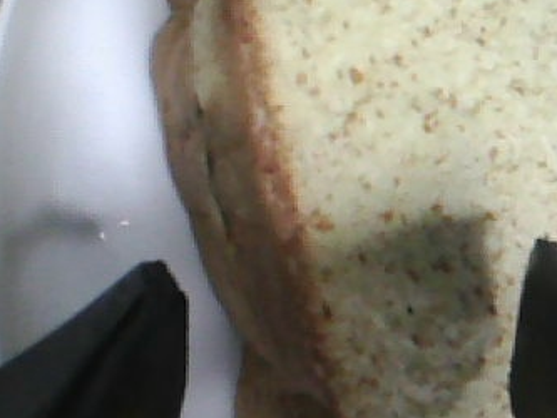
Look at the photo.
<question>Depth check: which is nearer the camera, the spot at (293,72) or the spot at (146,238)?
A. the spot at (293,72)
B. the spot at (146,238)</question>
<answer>A.</answer>
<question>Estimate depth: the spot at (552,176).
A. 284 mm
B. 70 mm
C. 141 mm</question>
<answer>C.</answer>
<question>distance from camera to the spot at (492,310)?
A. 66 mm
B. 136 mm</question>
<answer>B.</answer>
